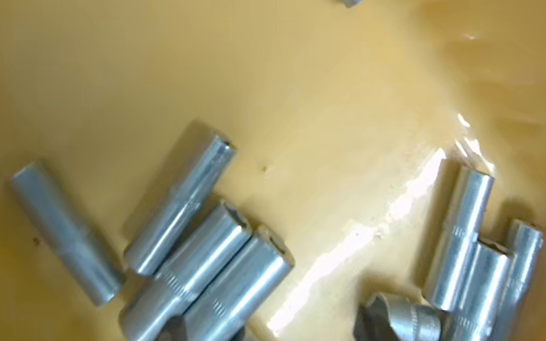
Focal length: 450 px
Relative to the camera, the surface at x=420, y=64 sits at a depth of 15 cm.
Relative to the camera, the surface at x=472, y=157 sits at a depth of 17 cm.
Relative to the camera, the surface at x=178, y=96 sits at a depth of 15 cm.
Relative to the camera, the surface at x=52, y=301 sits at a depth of 15 cm.
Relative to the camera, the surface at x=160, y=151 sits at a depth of 15 cm.
